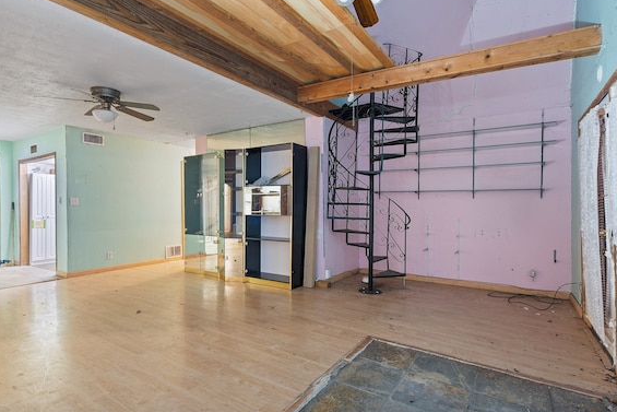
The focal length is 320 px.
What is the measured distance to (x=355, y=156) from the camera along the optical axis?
572 cm

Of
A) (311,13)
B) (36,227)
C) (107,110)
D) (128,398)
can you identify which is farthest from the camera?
(36,227)

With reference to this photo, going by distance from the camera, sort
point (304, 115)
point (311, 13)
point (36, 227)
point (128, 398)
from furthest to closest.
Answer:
point (36, 227) > point (304, 115) > point (311, 13) > point (128, 398)

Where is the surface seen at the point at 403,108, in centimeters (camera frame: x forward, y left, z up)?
(467, -135, 140)

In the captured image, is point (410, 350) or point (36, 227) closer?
point (410, 350)

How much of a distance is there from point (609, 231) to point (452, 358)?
152cm

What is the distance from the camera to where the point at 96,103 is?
4.03 metres

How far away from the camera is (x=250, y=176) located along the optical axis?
208 inches

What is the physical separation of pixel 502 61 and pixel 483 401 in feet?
9.31

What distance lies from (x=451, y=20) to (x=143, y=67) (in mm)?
3881

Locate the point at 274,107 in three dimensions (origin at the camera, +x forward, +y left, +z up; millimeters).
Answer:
(4439, 477, 1369)

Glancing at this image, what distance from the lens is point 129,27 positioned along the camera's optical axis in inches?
89.5

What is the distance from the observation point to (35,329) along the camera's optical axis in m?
3.13

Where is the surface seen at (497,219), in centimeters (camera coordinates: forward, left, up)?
(478, -270, -18)

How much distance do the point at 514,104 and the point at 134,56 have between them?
4.77 metres

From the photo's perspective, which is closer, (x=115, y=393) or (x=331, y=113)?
(x=115, y=393)

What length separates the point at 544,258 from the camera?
14.8 feet

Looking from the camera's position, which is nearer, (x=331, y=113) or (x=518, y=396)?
(x=518, y=396)

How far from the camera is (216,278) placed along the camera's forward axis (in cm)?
549

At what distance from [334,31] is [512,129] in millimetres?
3239

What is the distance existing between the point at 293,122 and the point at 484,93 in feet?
9.25

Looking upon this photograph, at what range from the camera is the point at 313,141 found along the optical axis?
5.05 meters

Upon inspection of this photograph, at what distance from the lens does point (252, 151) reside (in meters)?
5.34
